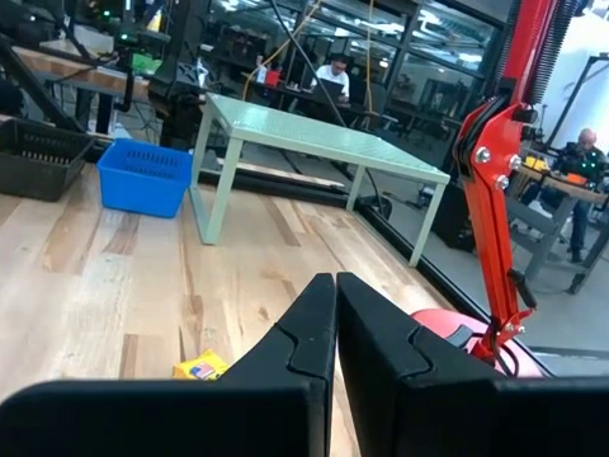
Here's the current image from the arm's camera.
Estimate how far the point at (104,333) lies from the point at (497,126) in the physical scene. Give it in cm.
approx 31.6 cm
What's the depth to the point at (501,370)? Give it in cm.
The camera is 36.7 cm from the point at (501,370).
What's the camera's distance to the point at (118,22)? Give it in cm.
Maybe 160.0 cm.
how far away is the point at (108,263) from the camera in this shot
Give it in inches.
Looks like 16.3 in.
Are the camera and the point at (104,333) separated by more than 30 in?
no
